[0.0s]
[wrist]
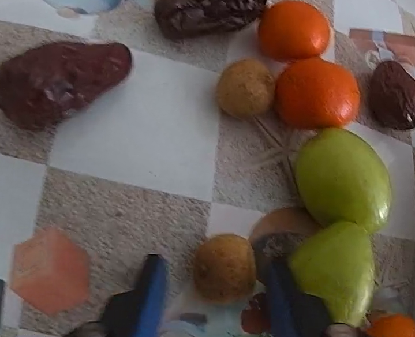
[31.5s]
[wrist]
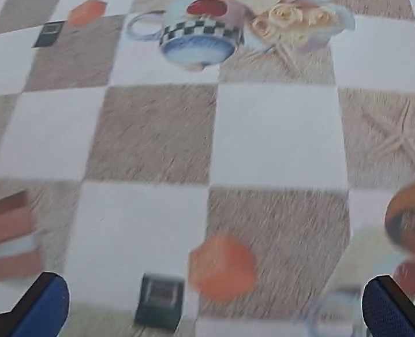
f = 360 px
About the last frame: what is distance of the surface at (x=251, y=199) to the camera Estimated at 16.6 cm.
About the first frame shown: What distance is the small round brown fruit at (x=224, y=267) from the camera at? 12.1 cm, roughly.
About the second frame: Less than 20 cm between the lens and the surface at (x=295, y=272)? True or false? true
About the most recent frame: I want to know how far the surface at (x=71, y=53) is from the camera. It's 22.3 cm away.
